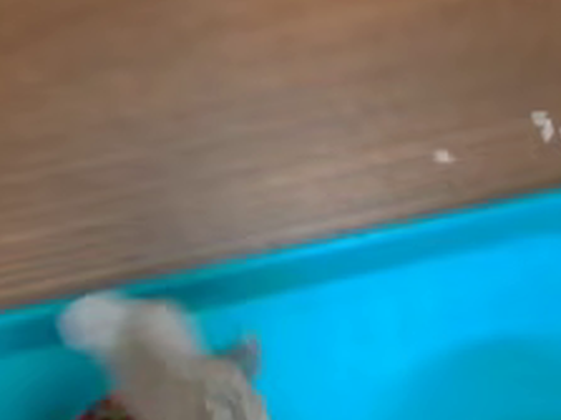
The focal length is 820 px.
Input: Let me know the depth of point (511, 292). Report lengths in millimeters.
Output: 313 millimeters
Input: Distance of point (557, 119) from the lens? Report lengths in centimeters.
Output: 33.5 centimeters
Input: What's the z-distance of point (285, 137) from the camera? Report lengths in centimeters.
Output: 32.2 centimeters
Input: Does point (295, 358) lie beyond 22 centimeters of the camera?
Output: yes
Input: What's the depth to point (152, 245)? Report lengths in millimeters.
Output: 307 millimeters
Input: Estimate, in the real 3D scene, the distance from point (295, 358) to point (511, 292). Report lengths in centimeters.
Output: 8.6 centimeters
